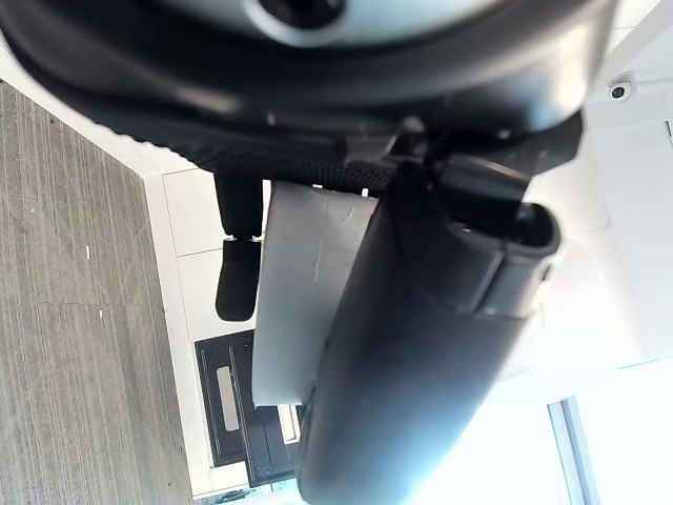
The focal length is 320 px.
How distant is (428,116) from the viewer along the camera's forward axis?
4.9 cm

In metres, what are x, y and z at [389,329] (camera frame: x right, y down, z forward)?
(0.007, 0.012, 0.060)

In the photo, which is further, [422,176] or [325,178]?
[325,178]

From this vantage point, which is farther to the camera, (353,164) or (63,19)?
(353,164)

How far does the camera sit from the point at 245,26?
41 mm

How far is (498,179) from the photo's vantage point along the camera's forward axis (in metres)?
0.055

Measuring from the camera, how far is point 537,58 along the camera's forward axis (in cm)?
4.3

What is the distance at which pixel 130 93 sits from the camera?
4.6 centimetres

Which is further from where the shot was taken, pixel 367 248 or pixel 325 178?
pixel 325 178

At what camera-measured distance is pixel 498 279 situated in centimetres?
5.3

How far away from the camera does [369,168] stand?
73 millimetres

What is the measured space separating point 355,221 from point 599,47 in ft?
0.203

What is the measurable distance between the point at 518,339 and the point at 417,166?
1.49 inches

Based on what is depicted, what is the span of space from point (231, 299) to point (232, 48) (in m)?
0.116

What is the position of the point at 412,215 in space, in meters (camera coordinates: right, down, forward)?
(0.011, -0.009, 0.055)

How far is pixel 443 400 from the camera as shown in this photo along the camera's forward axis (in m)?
0.065

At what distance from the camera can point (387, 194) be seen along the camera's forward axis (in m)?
0.061

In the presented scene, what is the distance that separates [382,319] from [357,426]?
0.027 metres

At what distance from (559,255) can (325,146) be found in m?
0.045

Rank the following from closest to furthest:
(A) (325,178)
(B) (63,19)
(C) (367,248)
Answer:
1. (B) (63,19)
2. (C) (367,248)
3. (A) (325,178)

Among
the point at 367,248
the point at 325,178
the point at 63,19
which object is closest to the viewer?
the point at 63,19

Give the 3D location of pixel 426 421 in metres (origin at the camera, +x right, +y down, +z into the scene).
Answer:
(0.016, 0.033, 0.067)

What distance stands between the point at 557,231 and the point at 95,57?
77 mm
